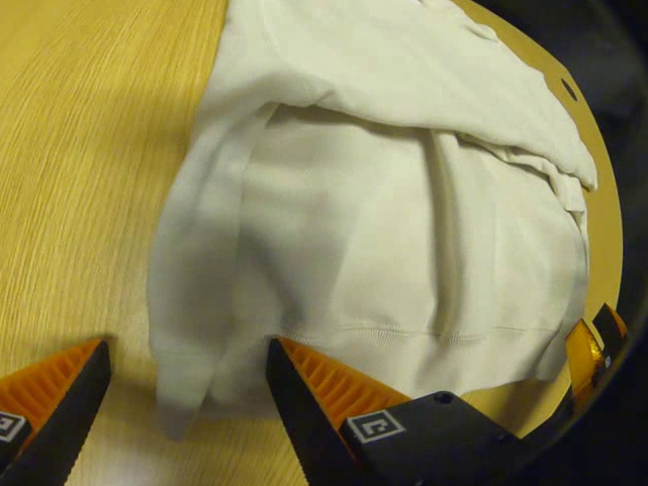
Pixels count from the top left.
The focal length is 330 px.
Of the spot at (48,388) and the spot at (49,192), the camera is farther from the spot at (49,192).
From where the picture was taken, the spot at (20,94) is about 4.6 in away.
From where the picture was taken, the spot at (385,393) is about 4.4 in away.
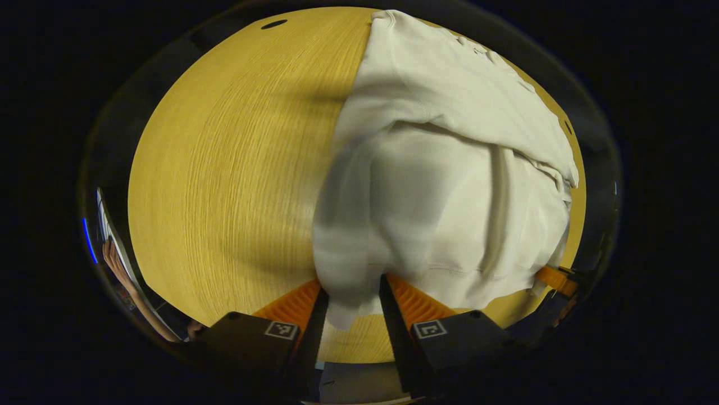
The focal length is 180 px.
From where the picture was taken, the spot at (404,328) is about 2.6 in away.
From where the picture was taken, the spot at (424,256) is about 5.2 in away.
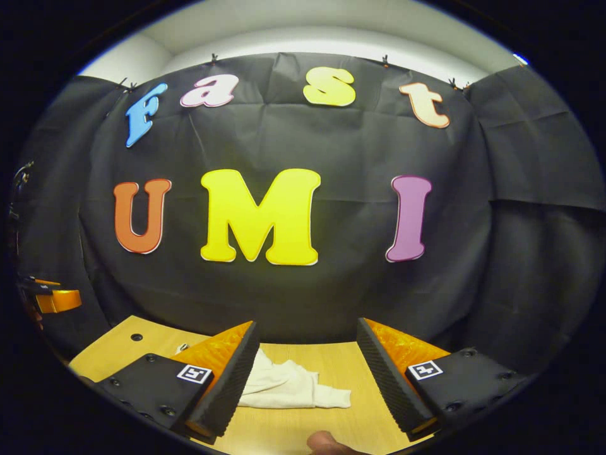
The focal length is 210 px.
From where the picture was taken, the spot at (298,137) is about 23.2 in away.
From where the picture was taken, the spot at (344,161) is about 23.0 in away.
